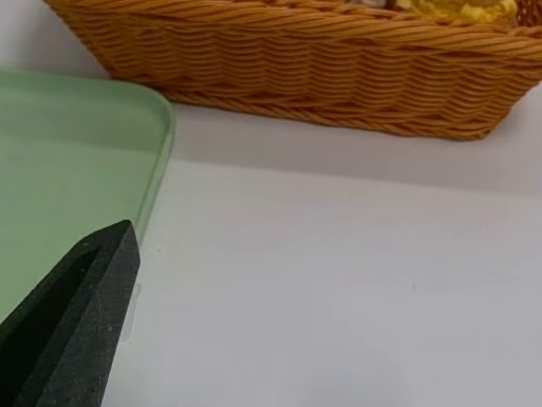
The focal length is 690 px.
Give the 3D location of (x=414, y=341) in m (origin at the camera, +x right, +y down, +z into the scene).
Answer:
(0.064, 0.061, 0.297)

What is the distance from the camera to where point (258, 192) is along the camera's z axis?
36.3 centimetres

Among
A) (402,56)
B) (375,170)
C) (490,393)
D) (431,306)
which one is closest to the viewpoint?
(490,393)

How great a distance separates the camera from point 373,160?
1.264 ft

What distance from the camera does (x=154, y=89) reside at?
1.333 ft

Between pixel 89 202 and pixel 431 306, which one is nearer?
pixel 431 306

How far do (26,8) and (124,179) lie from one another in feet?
0.60

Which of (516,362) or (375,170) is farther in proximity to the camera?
(375,170)

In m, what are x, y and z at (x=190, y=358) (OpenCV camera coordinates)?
(-0.033, 0.065, 0.287)

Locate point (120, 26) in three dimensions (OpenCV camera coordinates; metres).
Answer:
(-0.072, -0.085, 0.357)

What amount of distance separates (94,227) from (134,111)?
86mm

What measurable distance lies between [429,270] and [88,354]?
0.25 m

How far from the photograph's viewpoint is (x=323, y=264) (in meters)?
0.33

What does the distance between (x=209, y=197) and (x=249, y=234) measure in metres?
0.03

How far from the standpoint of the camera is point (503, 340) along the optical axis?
29.9 cm

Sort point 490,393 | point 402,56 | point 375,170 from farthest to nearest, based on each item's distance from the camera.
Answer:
point 375,170, point 402,56, point 490,393

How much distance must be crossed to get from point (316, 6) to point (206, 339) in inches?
6.22

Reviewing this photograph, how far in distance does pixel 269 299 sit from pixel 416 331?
0.223 ft

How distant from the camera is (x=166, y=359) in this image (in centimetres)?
28.7

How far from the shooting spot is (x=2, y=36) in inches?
18.01

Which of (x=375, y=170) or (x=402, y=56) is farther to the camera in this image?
(x=375, y=170)

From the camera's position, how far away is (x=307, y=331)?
0.985ft

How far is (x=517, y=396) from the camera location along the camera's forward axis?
0.28m
